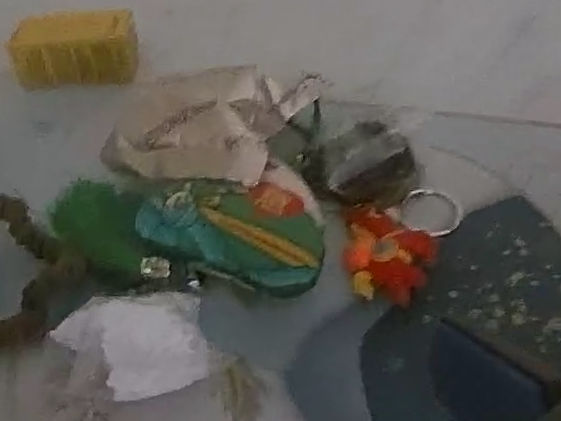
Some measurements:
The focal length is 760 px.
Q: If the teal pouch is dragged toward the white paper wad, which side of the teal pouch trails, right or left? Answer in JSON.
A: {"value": "right"}
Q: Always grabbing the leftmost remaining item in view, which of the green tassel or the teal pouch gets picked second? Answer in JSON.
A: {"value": "the teal pouch"}
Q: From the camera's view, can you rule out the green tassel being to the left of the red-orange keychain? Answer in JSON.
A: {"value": "no"}
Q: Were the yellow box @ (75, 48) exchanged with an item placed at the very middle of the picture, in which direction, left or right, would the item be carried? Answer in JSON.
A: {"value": "left"}
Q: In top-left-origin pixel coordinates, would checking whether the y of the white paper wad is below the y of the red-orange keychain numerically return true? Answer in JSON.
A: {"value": "no"}
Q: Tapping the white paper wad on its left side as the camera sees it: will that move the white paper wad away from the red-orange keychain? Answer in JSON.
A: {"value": "no"}
